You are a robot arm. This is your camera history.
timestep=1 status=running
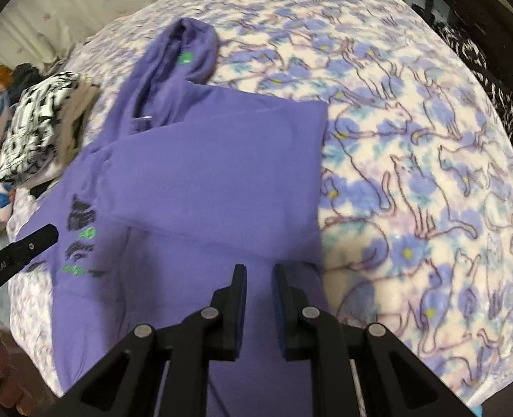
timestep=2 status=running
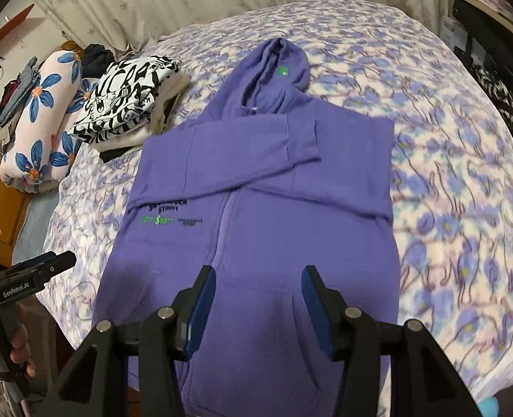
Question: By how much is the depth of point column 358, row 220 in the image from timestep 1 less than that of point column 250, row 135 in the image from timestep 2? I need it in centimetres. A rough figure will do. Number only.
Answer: 16

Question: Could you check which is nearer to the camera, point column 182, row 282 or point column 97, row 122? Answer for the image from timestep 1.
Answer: point column 182, row 282

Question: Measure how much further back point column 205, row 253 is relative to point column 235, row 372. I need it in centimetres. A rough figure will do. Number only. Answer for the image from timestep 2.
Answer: 10

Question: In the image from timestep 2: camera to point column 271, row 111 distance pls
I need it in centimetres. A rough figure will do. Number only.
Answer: 38

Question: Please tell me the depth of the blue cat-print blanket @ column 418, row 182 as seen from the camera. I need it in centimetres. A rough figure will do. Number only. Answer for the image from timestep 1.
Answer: 20

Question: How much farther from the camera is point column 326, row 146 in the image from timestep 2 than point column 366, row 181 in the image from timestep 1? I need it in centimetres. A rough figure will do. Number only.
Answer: 11

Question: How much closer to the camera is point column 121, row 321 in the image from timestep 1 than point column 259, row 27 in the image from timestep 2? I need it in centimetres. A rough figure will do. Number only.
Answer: 40

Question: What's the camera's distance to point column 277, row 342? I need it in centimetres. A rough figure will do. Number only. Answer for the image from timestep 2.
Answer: 22

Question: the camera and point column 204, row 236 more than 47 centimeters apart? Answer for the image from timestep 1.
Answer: no

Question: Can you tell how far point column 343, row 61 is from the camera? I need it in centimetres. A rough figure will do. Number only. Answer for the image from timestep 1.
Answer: 27

